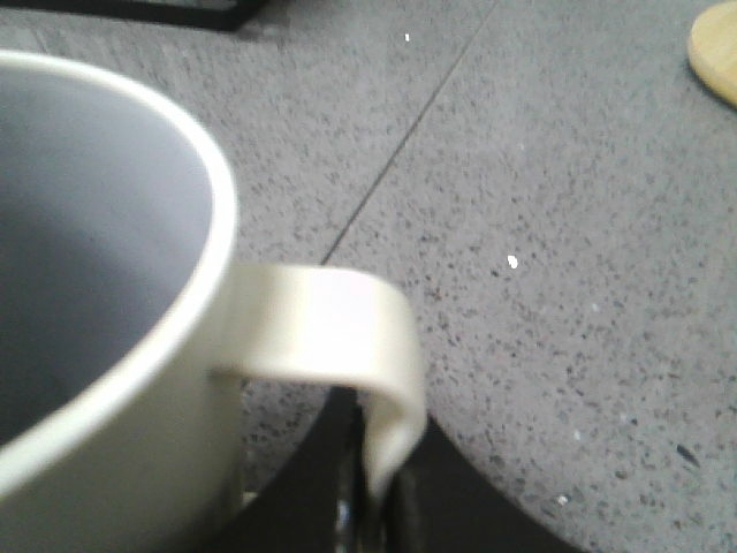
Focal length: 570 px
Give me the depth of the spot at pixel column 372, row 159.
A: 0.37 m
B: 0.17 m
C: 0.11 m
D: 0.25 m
D
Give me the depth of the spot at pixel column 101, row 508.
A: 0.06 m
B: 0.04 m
A
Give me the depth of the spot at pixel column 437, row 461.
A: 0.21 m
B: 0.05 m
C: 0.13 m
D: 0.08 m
D
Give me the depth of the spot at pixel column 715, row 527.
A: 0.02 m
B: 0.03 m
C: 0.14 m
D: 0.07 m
C
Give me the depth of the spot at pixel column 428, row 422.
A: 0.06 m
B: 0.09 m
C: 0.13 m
B
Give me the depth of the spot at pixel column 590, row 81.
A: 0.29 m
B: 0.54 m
A
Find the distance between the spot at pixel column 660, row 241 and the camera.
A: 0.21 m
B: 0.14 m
A
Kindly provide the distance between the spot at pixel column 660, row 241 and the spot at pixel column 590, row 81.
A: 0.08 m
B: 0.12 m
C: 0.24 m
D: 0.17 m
B
